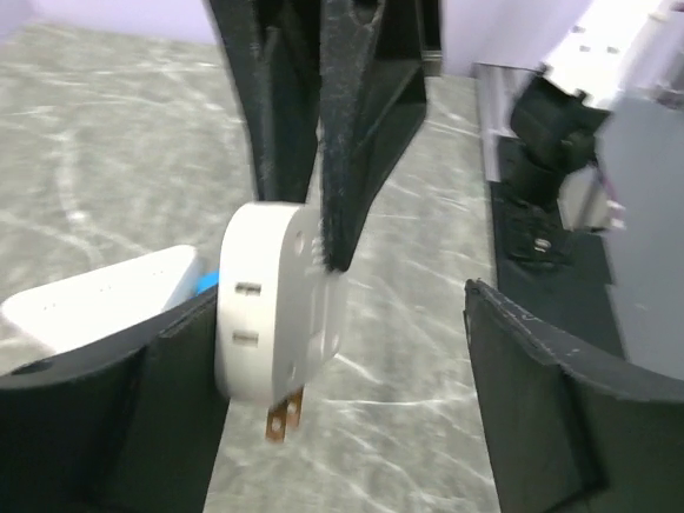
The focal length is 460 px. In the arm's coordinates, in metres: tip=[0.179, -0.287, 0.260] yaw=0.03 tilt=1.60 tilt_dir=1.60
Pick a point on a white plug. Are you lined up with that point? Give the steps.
White plug: at (280, 304)
Spot straight below the gripper: (347, 481)
Gap right in the picture ≈ -0.019 m
Gap up in the picture ≈ -0.022 m (measured parallel to the ground, though from here the point appears above the landing spot)
Picture right, in the arm's axes = (cos(yaw), sin(yaw)) = (cos(0.03), sin(0.03)) = (1.000, 0.030)
Picture up, in the arm's axes = (-sin(yaw), cos(yaw)) = (-0.030, 1.000)
Move = gap right × picture right + gap up × picture up = -0.019 × (1.000, 0.030) + (-0.022) × (-0.030, 1.000) = (-0.018, -0.023) m
Target = tip + move = (0.179, -0.287) + (-0.018, -0.023) = (0.161, -0.310) m
Length of the move = √((-0.018)² + (-0.023)²) = 0.029 m
Lined up (within 0.02 m)? 0.029 ≥ 0.02, so no
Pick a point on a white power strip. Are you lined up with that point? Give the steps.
White power strip: at (68, 313)
Spot straight below the gripper: (347, 481)
Gap right in the picture ≈ -0.226 m
Gap up in the picture ≈ 0.102 m
Picture right, in the arm's axes = (cos(yaw), sin(yaw)) = (cos(0.03), sin(0.03)) = (1.000, 0.030)
Picture up, in the arm's axes = (-sin(yaw), cos(yaw)) = (-0.030, 1.000)
Move = gap right × picture right + gap up × picture up = -0.226 × (1.000, 0.030) + 0.102 × (-0.030, 1.000) = (-0.229, 0.095) m
Target = tip + move = (0.179, -0.287) + (-0.229, 0.095) = (-0.050, -0.192) m
Length of the move = √((-0.229)² + 0.095²) = 0.248 m
Lined up (within 0.02 m)? 0.248 ≥ 0.02, so no
